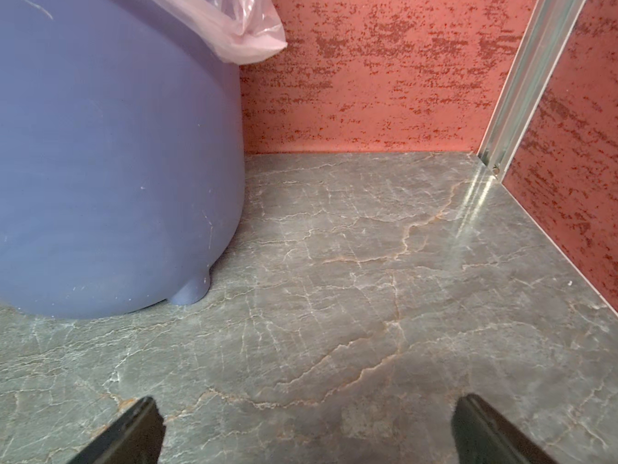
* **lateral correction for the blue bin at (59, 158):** left
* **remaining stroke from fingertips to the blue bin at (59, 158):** 69mm
